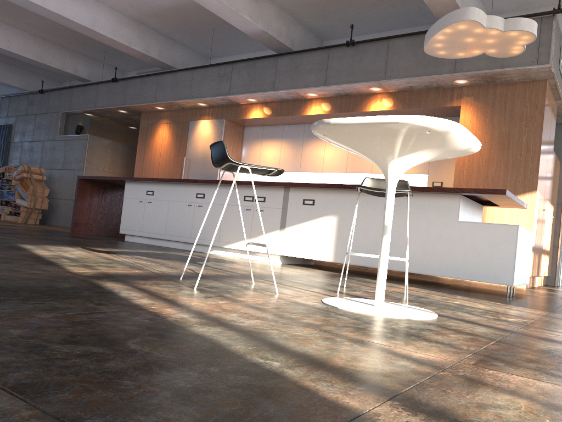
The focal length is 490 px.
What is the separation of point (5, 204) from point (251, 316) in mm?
11574

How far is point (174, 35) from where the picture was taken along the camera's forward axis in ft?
30.9

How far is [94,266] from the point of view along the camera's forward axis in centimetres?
321

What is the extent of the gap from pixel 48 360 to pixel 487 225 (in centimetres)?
412

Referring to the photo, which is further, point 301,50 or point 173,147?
point 173,147

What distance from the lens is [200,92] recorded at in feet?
29.8

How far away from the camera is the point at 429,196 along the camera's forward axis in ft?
15.8

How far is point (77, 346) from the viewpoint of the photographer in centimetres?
122

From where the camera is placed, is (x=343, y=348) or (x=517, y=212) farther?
(x=517, y=212)

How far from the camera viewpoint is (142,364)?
3.70ft

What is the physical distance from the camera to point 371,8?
24.6 feet

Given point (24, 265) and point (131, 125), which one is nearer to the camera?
point (24, 265)

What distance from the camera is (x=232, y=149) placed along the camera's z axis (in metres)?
9.53

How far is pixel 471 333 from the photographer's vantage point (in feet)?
6.89

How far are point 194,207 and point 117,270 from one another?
3.57 meters

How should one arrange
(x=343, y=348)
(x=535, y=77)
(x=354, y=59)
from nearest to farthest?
(x=343, y=348), (x=535, y=77), (x=354, y=59)

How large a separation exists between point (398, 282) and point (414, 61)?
11.5 feet

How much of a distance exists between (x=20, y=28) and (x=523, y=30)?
9.63 m

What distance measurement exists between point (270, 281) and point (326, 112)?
5151mm

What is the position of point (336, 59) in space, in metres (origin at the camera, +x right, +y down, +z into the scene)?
(0.54, -2.50, 7.50)

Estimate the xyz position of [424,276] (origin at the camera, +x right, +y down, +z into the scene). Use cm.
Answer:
(165, 74, 651)

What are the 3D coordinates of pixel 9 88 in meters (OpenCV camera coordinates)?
(-8.59, -3.91, 14.25)

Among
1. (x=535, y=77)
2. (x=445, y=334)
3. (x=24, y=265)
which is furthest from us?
(x=535, y=77)
